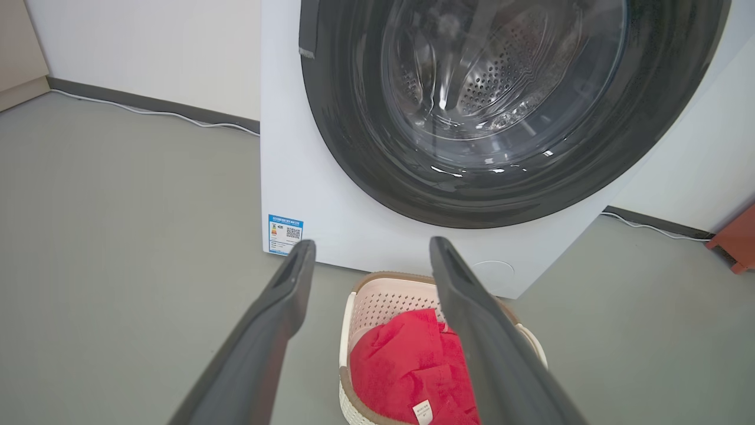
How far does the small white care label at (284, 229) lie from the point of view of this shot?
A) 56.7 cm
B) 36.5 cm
A
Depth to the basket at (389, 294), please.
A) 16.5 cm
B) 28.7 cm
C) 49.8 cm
C
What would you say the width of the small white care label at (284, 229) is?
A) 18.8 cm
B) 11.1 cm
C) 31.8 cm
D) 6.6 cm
D
